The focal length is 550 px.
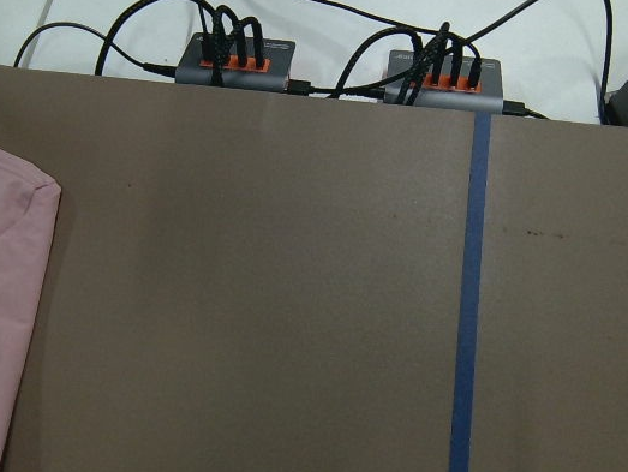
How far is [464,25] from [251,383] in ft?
1.262

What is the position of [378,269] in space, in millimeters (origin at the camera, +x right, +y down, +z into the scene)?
(38, 20, 328)

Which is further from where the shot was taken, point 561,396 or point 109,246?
point 109,246

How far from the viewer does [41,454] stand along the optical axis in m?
0.297

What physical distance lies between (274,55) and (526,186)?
242 millimetres

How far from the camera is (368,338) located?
0.314 metres

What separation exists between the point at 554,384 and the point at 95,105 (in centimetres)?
33.2

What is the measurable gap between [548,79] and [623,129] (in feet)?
0.497

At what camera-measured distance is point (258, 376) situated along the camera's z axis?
30.8cm

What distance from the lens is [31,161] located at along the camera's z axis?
0.359 metres

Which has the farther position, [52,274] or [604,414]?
[52,274]

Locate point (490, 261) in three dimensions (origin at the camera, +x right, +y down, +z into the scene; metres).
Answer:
(0.103, 0.015, 0.328)

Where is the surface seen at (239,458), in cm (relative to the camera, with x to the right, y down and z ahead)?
(-4.0, 11.9, 29.4)

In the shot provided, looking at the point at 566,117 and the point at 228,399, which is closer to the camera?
the point at 228,399

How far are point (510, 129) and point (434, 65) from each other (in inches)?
4.56

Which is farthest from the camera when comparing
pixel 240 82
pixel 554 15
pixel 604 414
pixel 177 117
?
pixel 554 15

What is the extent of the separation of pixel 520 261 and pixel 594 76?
0.255m

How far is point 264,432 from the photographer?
0.298 m

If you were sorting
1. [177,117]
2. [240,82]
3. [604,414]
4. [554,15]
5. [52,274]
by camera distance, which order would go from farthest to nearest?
1. [554,15]
2. [240,82]
3. [177,117]
4. [52,274]
5. [604,414]

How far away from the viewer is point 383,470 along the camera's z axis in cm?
29.0

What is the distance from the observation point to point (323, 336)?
0.315 meters

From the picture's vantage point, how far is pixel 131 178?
35.2 centimetres

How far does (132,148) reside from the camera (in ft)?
1.180
